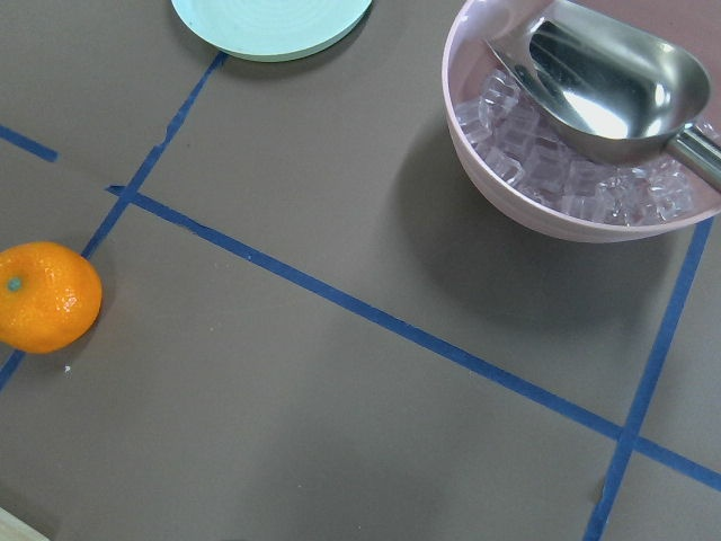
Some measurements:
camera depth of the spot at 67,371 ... 15 inches
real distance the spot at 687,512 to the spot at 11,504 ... 17 inches
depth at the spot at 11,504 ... 14 inches
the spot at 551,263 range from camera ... 15 inches
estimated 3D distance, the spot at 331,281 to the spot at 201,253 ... 4 inches
